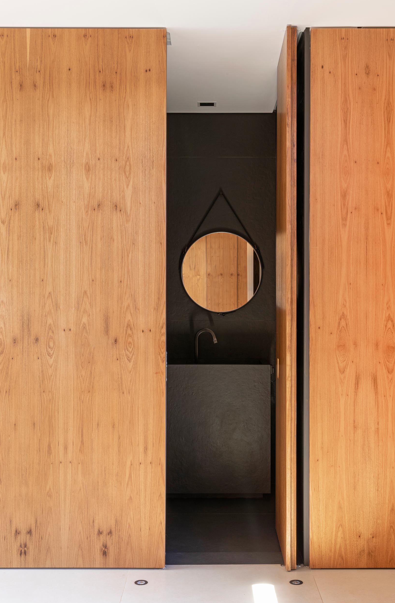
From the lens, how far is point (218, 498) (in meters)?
3.39

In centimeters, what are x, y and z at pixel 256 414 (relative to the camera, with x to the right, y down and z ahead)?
(40, 77, 333)

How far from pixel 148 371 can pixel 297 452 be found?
0.90 m

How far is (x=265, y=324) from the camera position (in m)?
3.64

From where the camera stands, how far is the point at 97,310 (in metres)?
2.49

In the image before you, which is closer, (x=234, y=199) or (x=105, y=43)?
(x=105, y=43)

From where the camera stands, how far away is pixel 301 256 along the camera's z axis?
2548mm

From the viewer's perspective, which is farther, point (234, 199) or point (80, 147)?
point (234, 199)

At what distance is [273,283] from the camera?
3.67m

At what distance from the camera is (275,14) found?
91.1 inches

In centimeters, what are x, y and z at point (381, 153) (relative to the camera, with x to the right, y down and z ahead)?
(94, -75, 247)

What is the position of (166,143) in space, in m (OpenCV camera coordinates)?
(-0.20, -1.05, 3.22)

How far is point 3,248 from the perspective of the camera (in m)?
2.49

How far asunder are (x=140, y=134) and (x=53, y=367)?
1.27 metres

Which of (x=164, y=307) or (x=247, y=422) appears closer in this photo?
(x=164, y=307)

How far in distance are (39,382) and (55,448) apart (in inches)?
13.5

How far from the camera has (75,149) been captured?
247cm

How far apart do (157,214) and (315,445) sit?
142 centimetres

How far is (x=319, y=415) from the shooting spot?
8.06ft

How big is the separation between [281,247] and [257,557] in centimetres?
167

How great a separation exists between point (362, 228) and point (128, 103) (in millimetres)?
1348
